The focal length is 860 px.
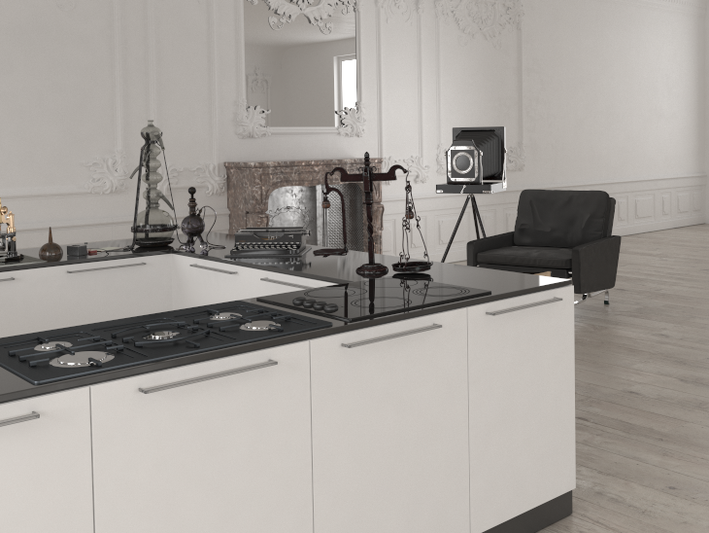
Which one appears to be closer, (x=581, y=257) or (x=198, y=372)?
(x=198, y=372)

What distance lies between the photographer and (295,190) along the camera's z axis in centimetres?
852

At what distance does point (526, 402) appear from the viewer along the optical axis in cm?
306

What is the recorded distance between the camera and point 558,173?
11.0 meters

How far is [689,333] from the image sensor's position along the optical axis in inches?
241

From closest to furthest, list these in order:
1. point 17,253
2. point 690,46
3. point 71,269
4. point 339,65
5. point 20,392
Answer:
point 20,392 → point 71,269 → point 17,253 → point 339,65 → point 690,46

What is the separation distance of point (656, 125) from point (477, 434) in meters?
10.6

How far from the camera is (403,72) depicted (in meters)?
9.12

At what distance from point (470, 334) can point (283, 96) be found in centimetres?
576

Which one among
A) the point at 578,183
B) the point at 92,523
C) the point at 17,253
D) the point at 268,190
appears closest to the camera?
the point at 92,523

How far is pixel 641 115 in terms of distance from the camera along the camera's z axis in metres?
12.1

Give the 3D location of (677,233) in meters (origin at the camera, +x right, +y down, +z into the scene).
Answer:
(4.64, -0.46, 12.13)

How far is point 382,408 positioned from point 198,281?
181 cm

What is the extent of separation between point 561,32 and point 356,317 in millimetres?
9176

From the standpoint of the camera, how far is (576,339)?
19.7ft

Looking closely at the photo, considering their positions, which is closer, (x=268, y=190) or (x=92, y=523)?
(x=92, y=523)

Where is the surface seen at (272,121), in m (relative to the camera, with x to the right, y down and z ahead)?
(-0.78, -1.38, 8.14)

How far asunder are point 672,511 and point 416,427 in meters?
1.24

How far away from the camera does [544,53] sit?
10.6m

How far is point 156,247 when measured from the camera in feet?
14.7

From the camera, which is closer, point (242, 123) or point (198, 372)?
point (198, 372)

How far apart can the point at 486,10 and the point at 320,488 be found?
8351 millimetres

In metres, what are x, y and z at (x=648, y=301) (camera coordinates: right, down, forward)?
(2.52, 0.30, 7.31)
